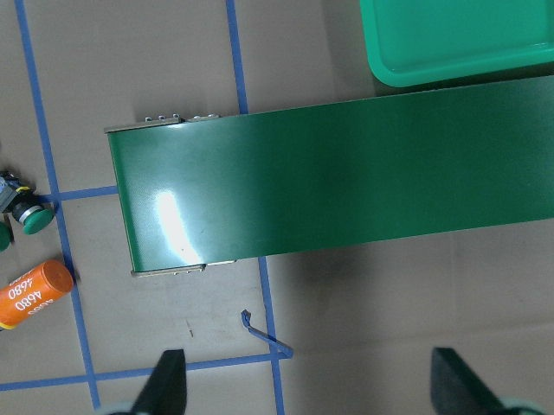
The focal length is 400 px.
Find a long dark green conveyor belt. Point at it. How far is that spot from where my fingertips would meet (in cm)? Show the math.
Where the fingertips would meet: pixel (310, 352), depth ≈ 16.0 cm
Long dark green conveyor belt: pixel (346, 178), depth ≈ 41.4 cm
Forward = object depth − fingertip depth = 41.4 − 16.0 = 25.4 cm
Right of the fingertips ≈ 5.6 cm
Down from the fingertips ≈ -8.8 cm
Total distance = √(forward² + right² + down²) = √(25.4² + 5.6² + (-8.8)²) = 27.5 cm
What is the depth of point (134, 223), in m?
0.420
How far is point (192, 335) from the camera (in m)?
0.513
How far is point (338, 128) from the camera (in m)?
0.407
